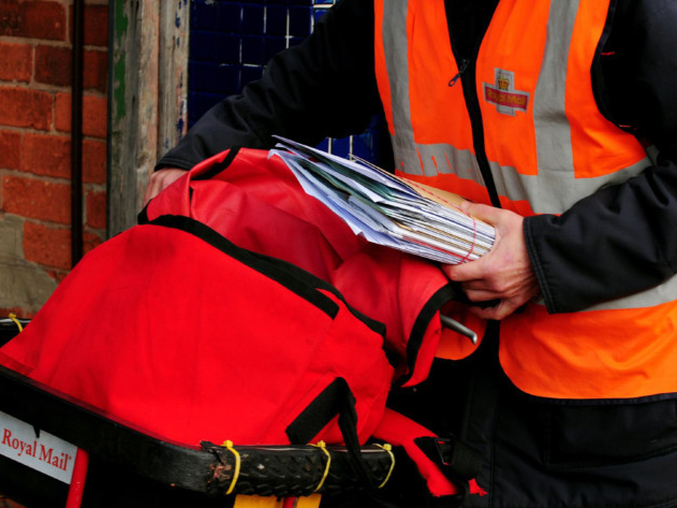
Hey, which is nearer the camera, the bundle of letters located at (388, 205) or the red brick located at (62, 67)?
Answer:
The bundle of letters
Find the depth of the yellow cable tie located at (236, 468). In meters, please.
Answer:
1.262 m
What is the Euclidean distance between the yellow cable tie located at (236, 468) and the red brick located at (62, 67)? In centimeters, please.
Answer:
122.3 cm
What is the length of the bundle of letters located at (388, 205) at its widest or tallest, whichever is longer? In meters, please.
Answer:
0.245 m
